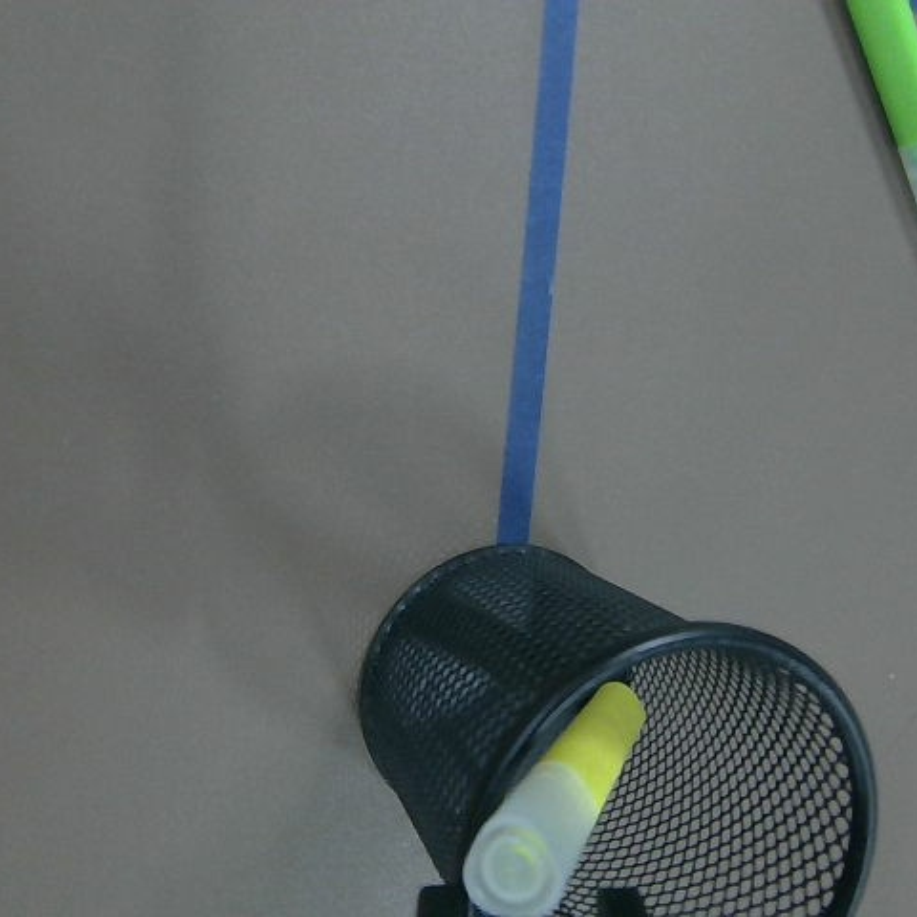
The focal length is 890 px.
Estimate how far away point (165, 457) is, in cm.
22.0
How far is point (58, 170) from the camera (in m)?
0.21
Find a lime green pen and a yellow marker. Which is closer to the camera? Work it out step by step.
Lime green pen: at (893, 42), depth ≈ 26.3 cm
Yellow marker: at (528, 849), depth ≈ 14.1 cm
Depths: 14.1 < 26.3
Closer to the camera: yellow marker
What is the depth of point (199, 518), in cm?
22.4
